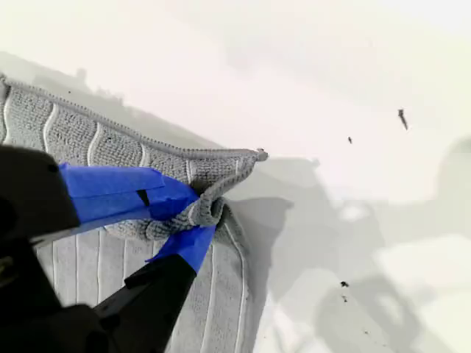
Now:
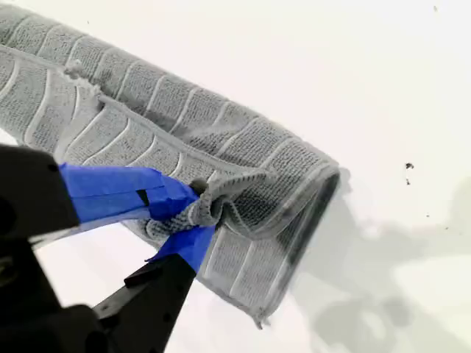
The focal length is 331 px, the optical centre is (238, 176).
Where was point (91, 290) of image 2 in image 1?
out of view
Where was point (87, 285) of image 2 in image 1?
out of view
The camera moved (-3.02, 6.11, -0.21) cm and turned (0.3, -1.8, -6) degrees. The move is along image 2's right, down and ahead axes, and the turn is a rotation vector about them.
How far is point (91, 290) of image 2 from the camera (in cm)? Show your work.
Match in image 1: out of view, so can't triangulate
Estimated depth ≈ 30.5 cm
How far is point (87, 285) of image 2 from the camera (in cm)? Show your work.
Match in image 1: out of view, so can't triangulate
Estimated depth ≈ 30.7 cm
